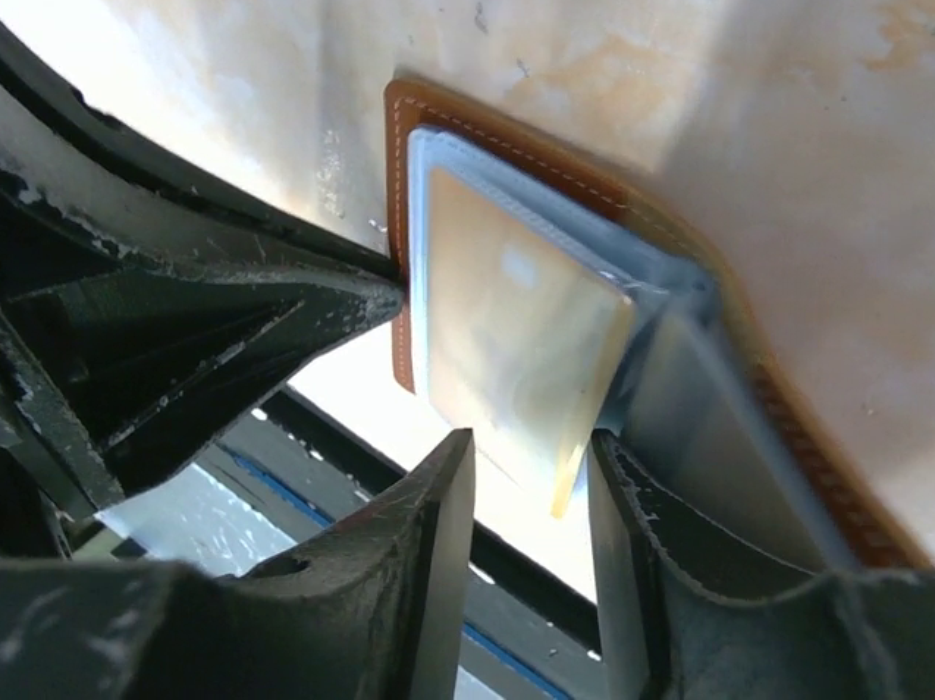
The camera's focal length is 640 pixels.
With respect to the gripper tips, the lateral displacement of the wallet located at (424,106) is 22 mm left.
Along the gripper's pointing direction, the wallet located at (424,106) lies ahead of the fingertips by 45 mm.
